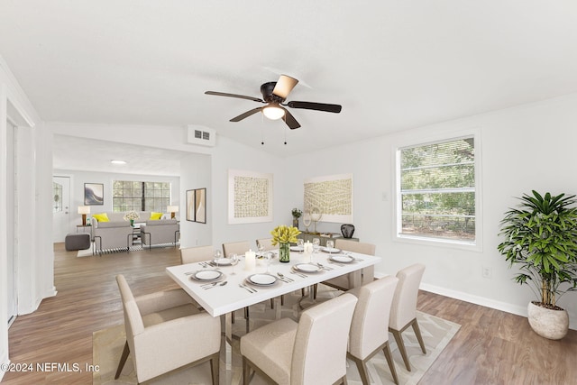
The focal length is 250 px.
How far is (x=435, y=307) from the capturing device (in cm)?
307

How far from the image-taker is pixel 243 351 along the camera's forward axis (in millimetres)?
1612

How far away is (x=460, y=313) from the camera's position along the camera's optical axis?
2.93 metres

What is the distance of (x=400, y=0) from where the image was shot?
159 cm

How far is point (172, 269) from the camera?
2221 millimetres

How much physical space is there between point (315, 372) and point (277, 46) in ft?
7.67

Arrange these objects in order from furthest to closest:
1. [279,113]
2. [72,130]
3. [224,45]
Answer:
[72,130], [279,113], [224,45]

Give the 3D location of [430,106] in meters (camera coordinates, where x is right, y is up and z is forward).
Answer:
(1.75, 1.06, 3.08)

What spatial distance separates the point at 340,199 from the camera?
15.6ft

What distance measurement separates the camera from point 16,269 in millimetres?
2869

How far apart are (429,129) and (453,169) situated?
25.7 inches

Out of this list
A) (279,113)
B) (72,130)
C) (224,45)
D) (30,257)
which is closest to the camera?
(224,45)

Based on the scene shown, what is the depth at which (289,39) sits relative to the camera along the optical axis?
6.60 ft

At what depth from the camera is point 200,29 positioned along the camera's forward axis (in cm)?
190

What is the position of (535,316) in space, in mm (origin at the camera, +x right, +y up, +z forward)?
(2388, -1192, 2412)

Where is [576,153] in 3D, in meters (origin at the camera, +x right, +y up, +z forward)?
(2.97, 0.40, 2.57)

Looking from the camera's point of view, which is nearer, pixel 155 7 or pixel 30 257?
pixel 155 7

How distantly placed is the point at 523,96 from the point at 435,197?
1526mm

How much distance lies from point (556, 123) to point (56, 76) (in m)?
5.11

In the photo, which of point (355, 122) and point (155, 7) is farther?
point (355, 122)

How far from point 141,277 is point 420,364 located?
4.21m

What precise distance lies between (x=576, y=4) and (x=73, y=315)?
5156mm

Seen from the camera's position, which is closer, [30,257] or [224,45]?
[224,45]
